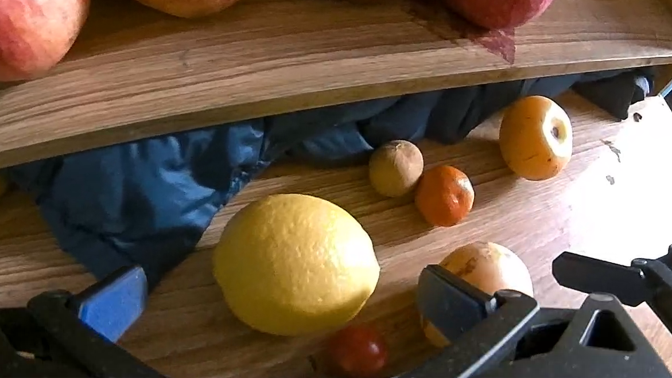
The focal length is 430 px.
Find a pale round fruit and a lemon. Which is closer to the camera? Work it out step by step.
Pale round fruit: pixel (394, 167), depth ≈ 19.5 cm
Lemon: pixel (295, 265), depth ≈ 14.2 cm
Depths: 14.2 < 19.5
Closer to the camera: lemon
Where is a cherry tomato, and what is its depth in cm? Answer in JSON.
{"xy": [356, 351], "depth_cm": 15.8}
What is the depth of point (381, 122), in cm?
20.3
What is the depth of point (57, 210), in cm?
16.5
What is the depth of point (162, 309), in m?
0.175
